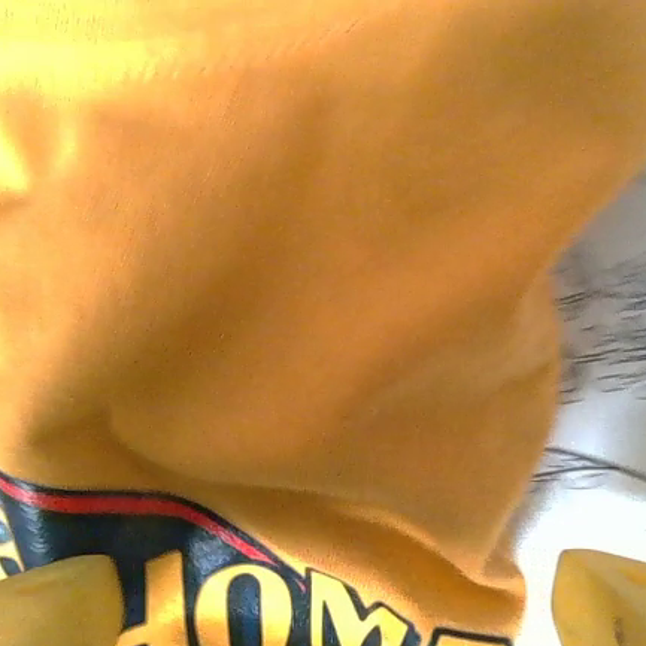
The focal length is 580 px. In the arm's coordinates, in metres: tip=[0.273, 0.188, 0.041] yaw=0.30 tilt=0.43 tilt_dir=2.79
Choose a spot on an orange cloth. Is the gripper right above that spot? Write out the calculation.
Orange cloth: pixel (221, 249)
Going straight down, the gripper lands at: (360, 541)
Error right in the image ≈ -0.023 m
Error up in the image ≈ 0.052 m
Image right, in the arm's axes = (cos(yaw), sin(yaw)) = (cos(0.30), sin(0.30)) = (0.955, 0.296)
Image up, in the arm's axes = (-sin(yaw), cos(yaw)) = (-0.296, 0.955)
Move = error right * image right + error up * image up = -0.023 * (0.955, 0.296) + 0.052 * (-0.296, 0.955) = (-0.037, 0.043) m
New position = tip + move = (0.273, 0.188) + (-0.037, 0.043) = (0.236, 0.231) m
Length of the move = sqrt((-0.037)^2 + 0.043^2) = 0.057 m
Lined up (within 0.02 m)? 0.057 >= 0.02, so no
